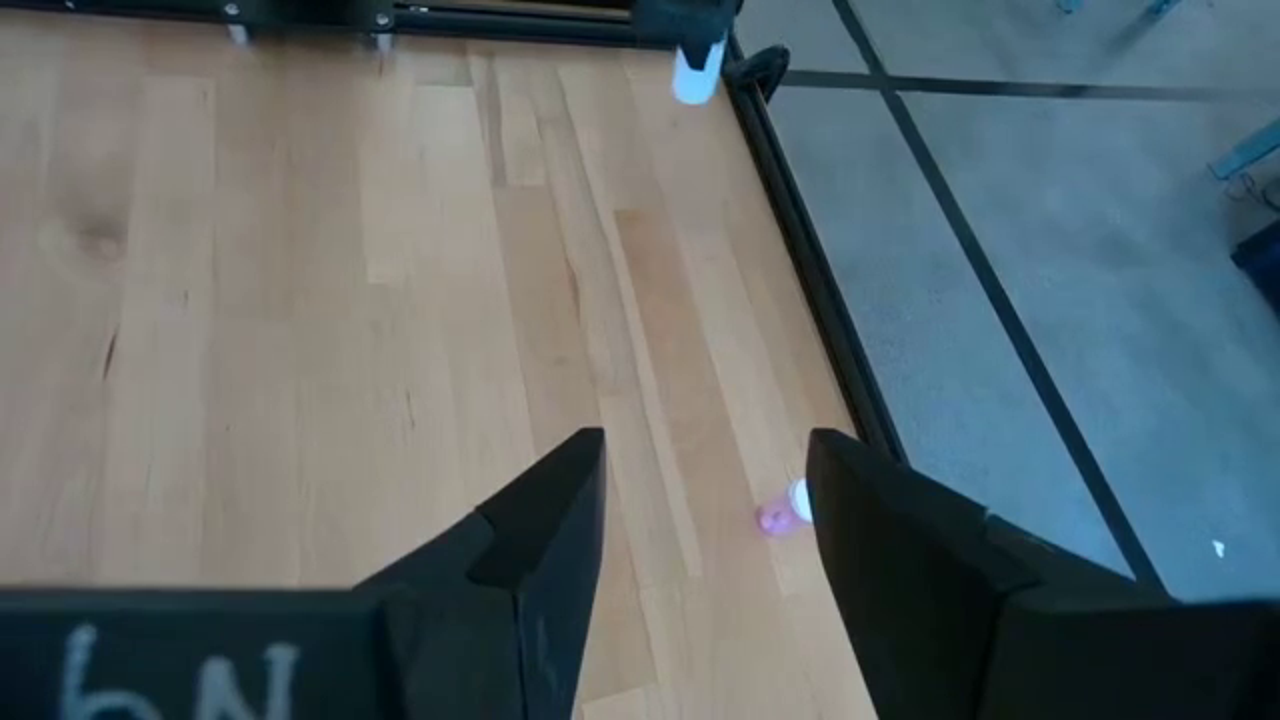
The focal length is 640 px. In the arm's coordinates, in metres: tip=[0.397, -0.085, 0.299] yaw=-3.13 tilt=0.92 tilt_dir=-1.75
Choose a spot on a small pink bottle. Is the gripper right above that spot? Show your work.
Small pink bottle: pixel (781, 523)
Where the gripper would land: (523, 651)
Error right in the picture: about 0.166 m
Error up in the picture: about 0.084 m
Picture right, in the arm's axes = (cos(yaw), sin(yaw)) = (cos(-3.13), sin(-3.13)) = (-1.000, -0.012)
Picture up, in the arm's axes = (-sin(yaw), cos(yaw)) = (0.012, -1.000)
Move = error right * picture right + error up * picture up = 0.166 * (-1.000, -0.012) + 0.084 * (0.012, -1.000) = (-0.165, -0.086) m
Goal = tip + move = (0.397, -0.085) + (-0.165, -0.086) = (0.232, -0.171) m
Length of the move = sqrt((-0.165)^2 + (-0.086)^2) = 0.186 m
Lined up (within 0.02 m)? 0.186 >= 0.02, so no
